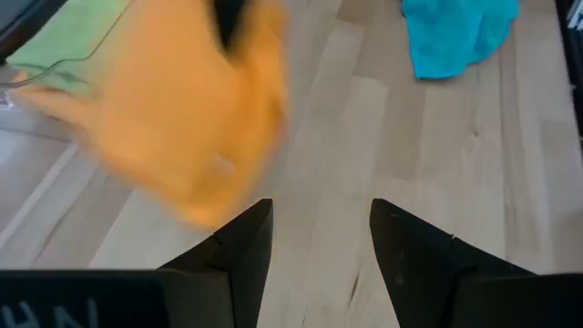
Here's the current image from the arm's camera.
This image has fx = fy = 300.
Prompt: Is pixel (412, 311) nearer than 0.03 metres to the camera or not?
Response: No

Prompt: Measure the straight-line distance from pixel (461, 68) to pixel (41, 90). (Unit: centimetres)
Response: Approx. 48.9 centimetres

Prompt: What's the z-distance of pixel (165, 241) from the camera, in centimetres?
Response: Approx. 28.0 centimetres

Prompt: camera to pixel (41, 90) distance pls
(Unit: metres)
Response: Approx. 0.309 metres

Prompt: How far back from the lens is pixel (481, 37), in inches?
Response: Approx. 15.5 inches

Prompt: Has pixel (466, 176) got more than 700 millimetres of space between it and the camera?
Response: No

